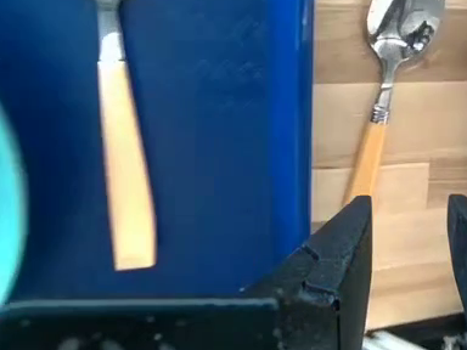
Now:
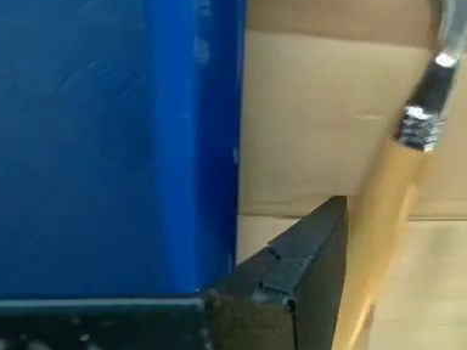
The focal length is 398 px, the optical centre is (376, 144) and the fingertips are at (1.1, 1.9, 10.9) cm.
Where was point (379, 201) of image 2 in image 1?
[366, 154]
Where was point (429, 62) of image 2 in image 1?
[380, 87]
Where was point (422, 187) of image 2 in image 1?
[385, 145]
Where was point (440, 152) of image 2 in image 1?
[391, 126]
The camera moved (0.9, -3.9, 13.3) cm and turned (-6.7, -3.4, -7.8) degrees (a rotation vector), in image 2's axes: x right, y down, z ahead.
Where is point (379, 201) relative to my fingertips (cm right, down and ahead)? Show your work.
Match in image 1: (366, 154)
Lens distortion: small
Without the rotation = (366, 154) rotated by (6.7, 3.4, 7.8) degrees = (391, 108)
Shift in y = 108 − 201 = -93 px
Pixels from centre = 108 − 144 = -36 px
Depth = (focal length × move down − pixels from centre × move ahead) ÷ shift = (398 × (-3.9) − (-36) × 13.3) ÷ (-93) = (-1552.2 − (-478.8)) ÷ (-93) = -1073.4 ÷ (-93) = 11.5 cm
Right of the camera = (x − centre x) × depth ÷ focal length = (379 − 376) × 11.5 ÷ 398 = 0.1 cm
Down from the camera = (y − centre y) × depth ÷ focal length = (201 − 144) × 11.5 ÷ 398 = 1.6 cm
From the fingertips = (right, down, depth) − fingertips = (0.1, 1.6, 11.5) − (1.1, 1.9, 10.9) = (-1.0, -0.3, 0.6) cm
If I closed now, would that point be between the fingertips? maybe
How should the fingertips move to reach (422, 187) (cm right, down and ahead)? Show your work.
Match in image 1: (385, 145)
Lens distortion: small
Without the rotation = (385, 145) rotated by (6.7, 3.4, 7.8) degrees = (412, 101)
Shift in y = 101 − 187 = -86 px
Pixels from centre = 101 − 144 = -43 px
Depth = (focal length × move down − pixels from centre × move ahead) ÷ shift = (398 × (-3.9) − (-43) × 13.3) ÷ (-86) = (-1552.2 − (-571.9)) ÷ (-86) = -980.3 ÷ (-86) = 11.4 cm
Right of the camera = (x − centre x) × depth ÷ focal length = (422 − 376) × 11.4 ÷ 398 = 1.3 cm
Down from the camera = (y − centre y) × depth ÷ focal length = (187 − 144) × 11.4 ÷ 398 = 1.2 cm
From the fingertips = (right, down, depth) − fingertips = (1.3, 1.2, 11.4) − (1.1, 1.9, 10.9) = (0.2, -0.7, 0.5) cm
If I closed now, would that point be between the fingertips? maybe
